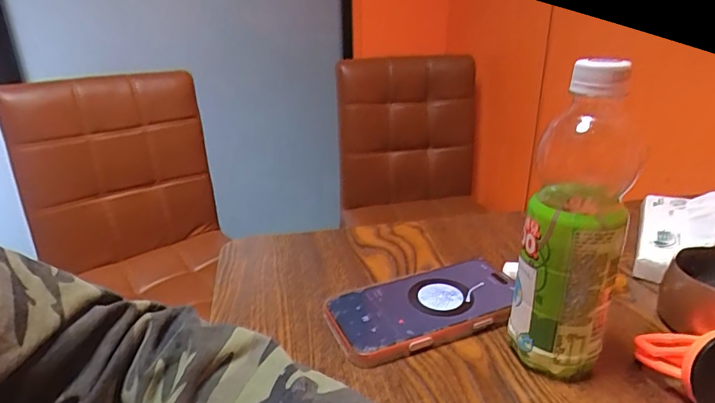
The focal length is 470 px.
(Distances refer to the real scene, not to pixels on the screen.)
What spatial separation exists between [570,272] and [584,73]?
0.12 m

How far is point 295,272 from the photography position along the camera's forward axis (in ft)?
1.51

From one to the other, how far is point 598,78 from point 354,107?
108.6 cm

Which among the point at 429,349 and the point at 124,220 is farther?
the point at 124,220

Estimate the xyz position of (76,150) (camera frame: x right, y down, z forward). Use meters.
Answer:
(-0.603, -0.109, 1.010)

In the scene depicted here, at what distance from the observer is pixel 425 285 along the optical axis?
1.354 ft

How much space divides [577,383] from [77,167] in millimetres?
1039

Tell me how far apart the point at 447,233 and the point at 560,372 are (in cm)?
24.6

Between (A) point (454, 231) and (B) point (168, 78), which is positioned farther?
(B) point (168, 78)

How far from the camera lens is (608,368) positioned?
33.9 cm

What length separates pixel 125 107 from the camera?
3.410 ft

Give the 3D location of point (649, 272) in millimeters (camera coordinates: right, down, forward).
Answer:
(276, 67, 444)

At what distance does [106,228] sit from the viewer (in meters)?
1.09

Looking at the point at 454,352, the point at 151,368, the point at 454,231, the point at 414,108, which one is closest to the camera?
the point at 151,368

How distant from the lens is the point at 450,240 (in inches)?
21.73

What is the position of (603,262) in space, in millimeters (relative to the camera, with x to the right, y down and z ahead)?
(150, 37, 287)

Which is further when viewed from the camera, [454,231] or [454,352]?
[454,231]

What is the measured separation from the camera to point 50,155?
977 mm

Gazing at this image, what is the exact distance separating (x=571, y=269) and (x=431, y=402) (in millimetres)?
125

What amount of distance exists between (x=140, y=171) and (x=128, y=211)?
10.2 centimetres

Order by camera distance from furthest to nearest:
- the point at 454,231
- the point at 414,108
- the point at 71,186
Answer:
the point at 414,108
the point at 71,186
the point at 454,231

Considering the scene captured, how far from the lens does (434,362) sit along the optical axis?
346 mm

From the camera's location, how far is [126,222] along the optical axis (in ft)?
3.63
